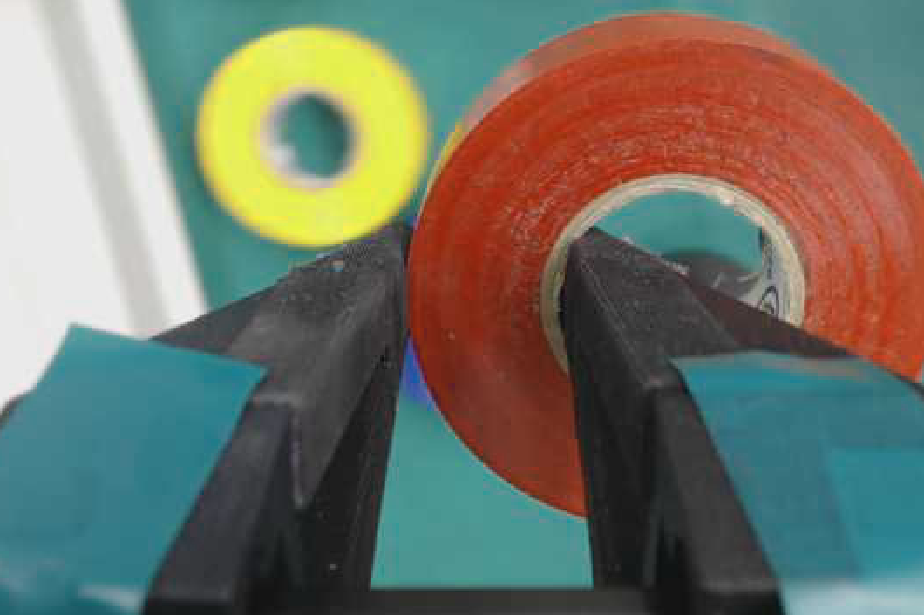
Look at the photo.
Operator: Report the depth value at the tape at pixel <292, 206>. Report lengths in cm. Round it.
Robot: 39cm
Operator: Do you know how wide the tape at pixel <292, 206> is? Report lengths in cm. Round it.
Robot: 8cm
